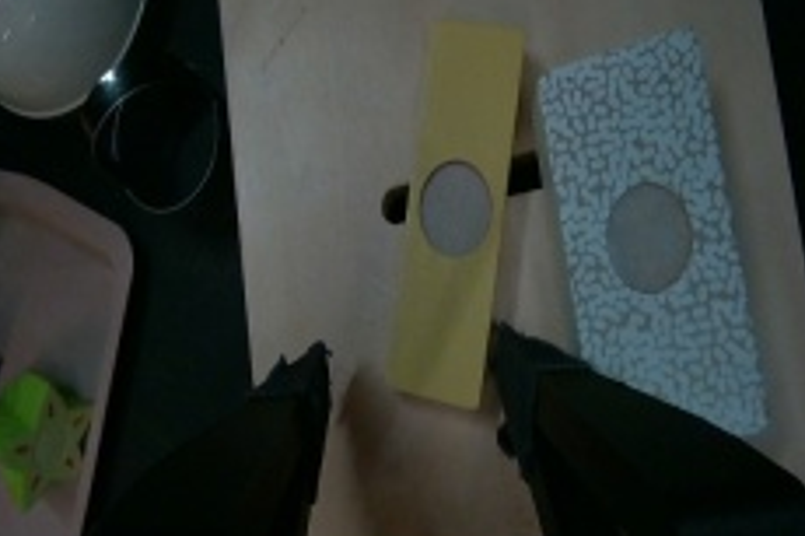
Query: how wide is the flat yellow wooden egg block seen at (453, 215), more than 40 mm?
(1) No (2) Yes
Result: (1) No
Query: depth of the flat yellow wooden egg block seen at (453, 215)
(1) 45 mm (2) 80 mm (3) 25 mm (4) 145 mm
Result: (4) 145 mm
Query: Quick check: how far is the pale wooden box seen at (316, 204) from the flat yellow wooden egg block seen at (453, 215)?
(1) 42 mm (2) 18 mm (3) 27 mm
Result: (1) 42 mm
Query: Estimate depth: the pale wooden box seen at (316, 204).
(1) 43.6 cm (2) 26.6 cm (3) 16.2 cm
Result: (3) 16.2 cm
